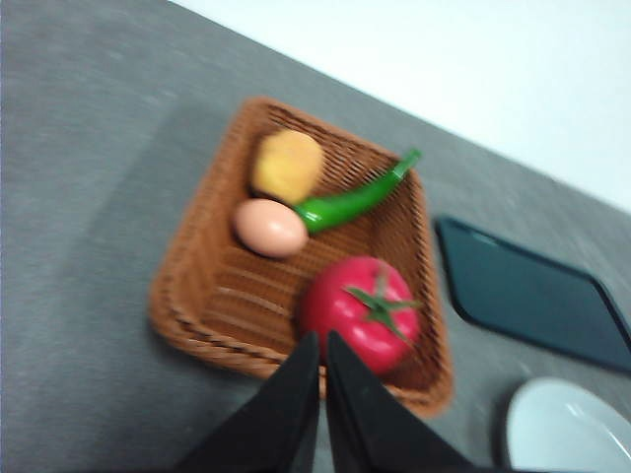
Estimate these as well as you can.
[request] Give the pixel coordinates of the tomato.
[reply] (361, 313)
